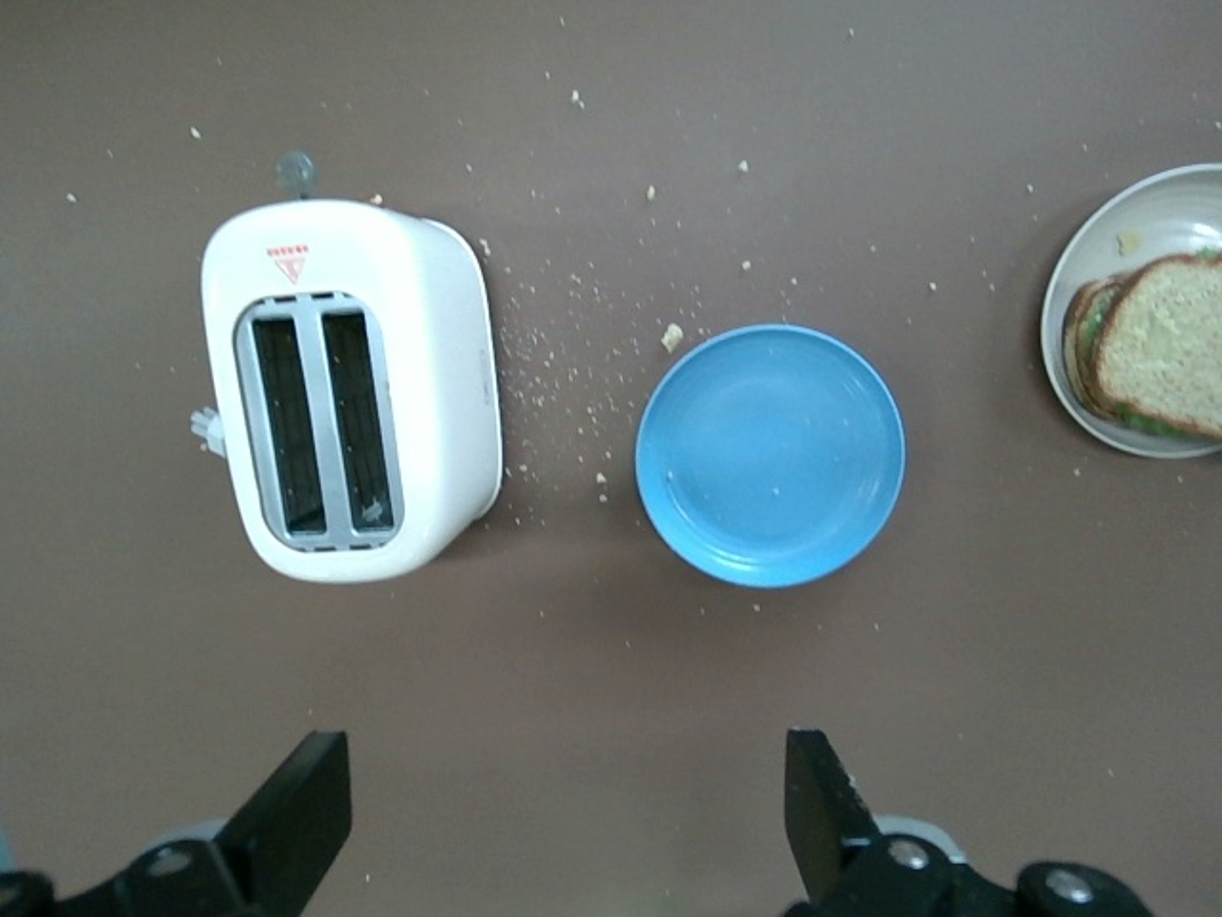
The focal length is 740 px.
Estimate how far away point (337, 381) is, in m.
0.432
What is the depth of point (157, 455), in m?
0.606
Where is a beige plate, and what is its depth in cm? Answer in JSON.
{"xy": [1169, 214], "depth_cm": 51.3}
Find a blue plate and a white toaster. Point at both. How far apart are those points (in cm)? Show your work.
Blue plate: at (770, 440), depth ≈ 56.5 cm
White toaster: at (354, 425), depth ≈ 44.6 cm
Gap across the image ≈ 27.6 cm
Depth gap = 56.5 - 44.6 = 11.9 cm
Total distance = √(gap across the image² + depth gap²) = √(27.6² + 11.9²) = 30.1 cm
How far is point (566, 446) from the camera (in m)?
0.582
